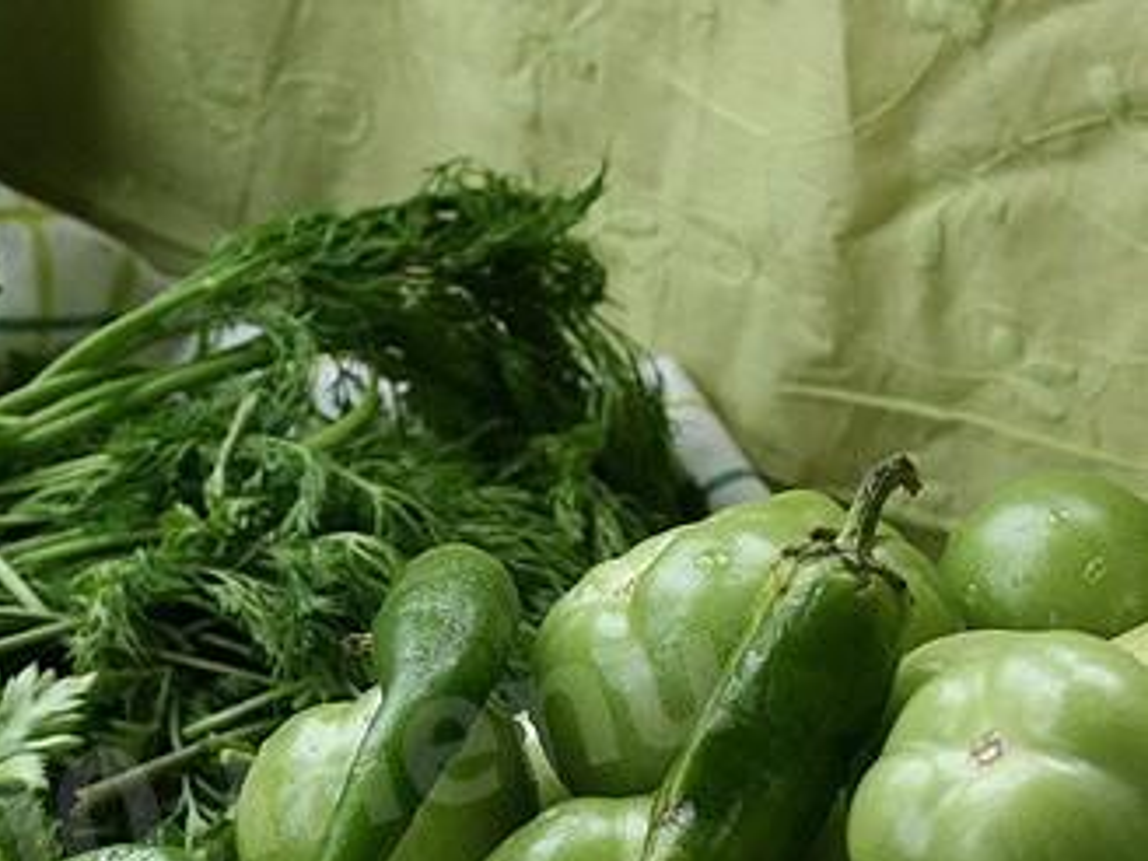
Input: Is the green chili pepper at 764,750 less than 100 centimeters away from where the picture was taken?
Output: yes
